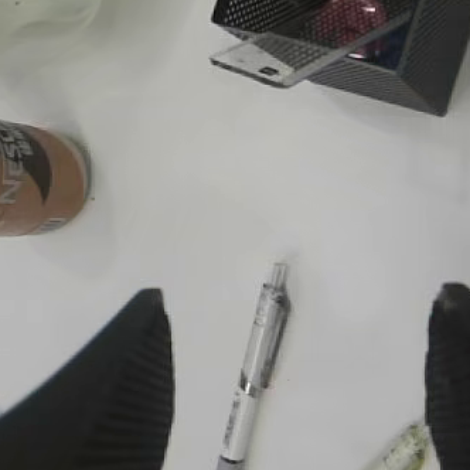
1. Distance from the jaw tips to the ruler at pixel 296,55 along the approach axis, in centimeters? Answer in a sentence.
The ruler at pixel 296,55 lies ahead of the gripper tips, along the gripper axis, by 10.9cm.
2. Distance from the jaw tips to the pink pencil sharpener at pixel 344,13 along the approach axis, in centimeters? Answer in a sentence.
The pink pencil sharpener at pixel 344,13 lies ahead of the gripper tips, along the gripper axis, by 20.6cm.
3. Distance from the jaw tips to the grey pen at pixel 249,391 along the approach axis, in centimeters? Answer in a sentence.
The grey pen at pixel 249,391 lies ahead of the gripper tips, along the gripper axis, by 15.9cm.
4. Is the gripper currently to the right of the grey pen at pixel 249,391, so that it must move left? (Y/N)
Y
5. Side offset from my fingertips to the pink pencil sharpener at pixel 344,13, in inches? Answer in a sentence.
In the left-right direction, the pink pencil sharpener at pixel 344,13 is displaced from the claw by 1.0in to the right.
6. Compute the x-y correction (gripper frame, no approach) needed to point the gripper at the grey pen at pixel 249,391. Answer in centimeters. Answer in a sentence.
To line the gripper up with the grey pen at pixel 249,391 in its own frame, it should move 1.9cm to the left and 16.6cm down.
